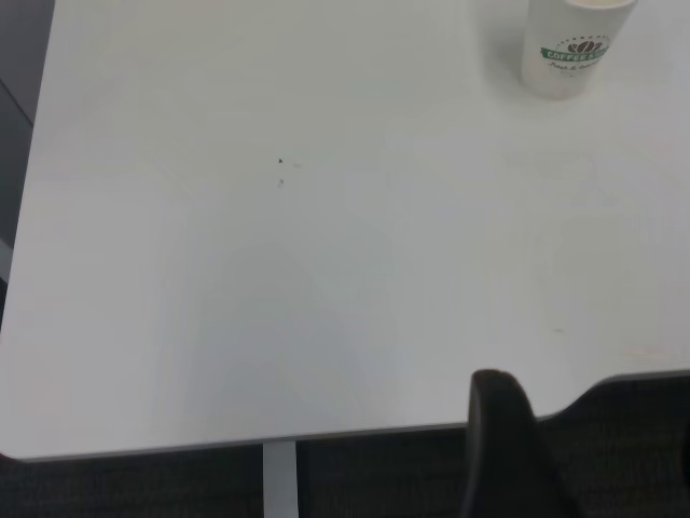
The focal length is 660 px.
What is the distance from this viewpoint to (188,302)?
1.687 ft

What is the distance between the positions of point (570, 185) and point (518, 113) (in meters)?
0.083

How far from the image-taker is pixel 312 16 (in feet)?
2.110

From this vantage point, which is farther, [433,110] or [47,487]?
[47,487]

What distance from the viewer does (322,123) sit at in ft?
1.922

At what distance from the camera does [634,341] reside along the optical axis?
48.7 cm

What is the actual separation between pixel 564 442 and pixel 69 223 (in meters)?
1.010

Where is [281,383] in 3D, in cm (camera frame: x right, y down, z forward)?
(-5.1, 8.5, 48.3)

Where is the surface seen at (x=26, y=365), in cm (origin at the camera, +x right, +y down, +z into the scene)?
(-24.3, 7.3, 49.7)

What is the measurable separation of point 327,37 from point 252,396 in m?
0.350

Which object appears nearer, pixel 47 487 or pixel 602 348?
pixel 602 348

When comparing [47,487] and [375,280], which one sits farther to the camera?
[47,487]

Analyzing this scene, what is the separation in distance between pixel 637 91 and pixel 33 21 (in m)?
0.694

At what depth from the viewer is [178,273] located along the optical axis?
52.6cm

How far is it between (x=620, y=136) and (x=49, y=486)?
1177 mm

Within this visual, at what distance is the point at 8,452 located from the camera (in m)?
0.467

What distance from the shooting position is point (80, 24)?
2.132ft

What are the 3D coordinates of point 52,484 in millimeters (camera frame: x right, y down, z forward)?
(-565, 409, 1256)

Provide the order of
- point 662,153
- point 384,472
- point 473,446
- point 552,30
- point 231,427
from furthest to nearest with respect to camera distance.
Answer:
point 384,472 > point 662,153 > point 552,30 > point 231,427 > point 473,446

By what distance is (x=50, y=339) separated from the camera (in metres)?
0.505

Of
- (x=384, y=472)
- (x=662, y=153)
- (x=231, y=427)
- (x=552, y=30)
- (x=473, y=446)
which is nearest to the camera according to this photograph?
(x=473, y=446)

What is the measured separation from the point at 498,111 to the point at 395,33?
13.0 centimetres

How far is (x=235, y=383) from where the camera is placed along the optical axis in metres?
0.484
